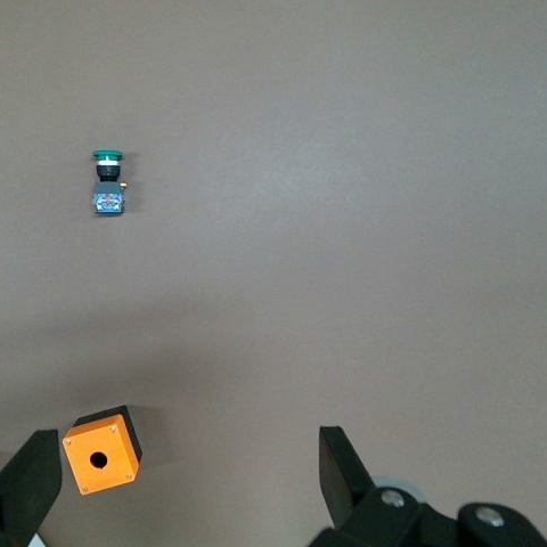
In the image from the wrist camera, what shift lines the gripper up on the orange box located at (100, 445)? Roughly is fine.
5 in to the left, 8 in down
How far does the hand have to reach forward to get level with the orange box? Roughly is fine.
Roughly 14 in
